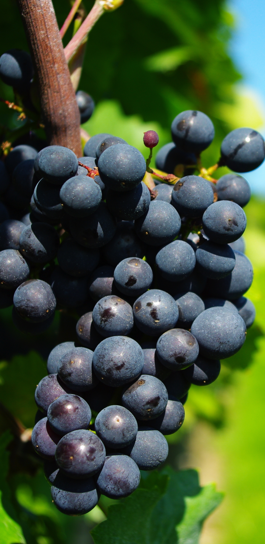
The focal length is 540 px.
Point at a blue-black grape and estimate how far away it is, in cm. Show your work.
Position in the image: (218, 333)
Edges: (192, 324), (244, 340)
Size in the image = √((244 - 192)² + (340 - 324)²) = 54 px
Real size ≈ 1.7 cm
Distance from the camera = focal length × real size / size in the image = 540 × 1.7 / 54 = 17.0 cm
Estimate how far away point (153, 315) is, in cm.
16.6
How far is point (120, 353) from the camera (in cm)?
16.0
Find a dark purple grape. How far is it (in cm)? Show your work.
Position in the image: (80, 454)
Edges: (56, 462), (103, 446)
Size in the image = √((103 - 56)² + (462 - 446)²) = 50 px
Real size ≈ 1.4 cm
Distance from the camera = focal length × real size / size in the image = 540 × 1.4 / 50 = 15.1 cm
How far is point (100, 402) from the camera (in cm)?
17.2
